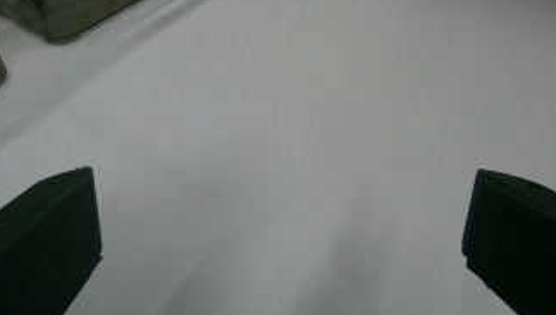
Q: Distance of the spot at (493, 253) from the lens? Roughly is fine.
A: The image puts the spot at (493, 253) at a depth of 8 cm.
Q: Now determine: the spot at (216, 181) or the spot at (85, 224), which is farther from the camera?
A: Checking the spot at (216, 181) against the spot at (85, 224), the farther from the camera turns out to be the spot at (216, 181).
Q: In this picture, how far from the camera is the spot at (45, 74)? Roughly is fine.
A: The image puts the spot at (45, 74) at a depth of 18 cm.
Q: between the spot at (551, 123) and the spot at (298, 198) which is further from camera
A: Comparing how far the spot at (551, 123) and the spot at (298, 198) are from the camera, the farther is the spot at (551, 123).
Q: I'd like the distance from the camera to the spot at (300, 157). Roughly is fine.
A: The spot at (300, 157) sits 17 cm from the camera.
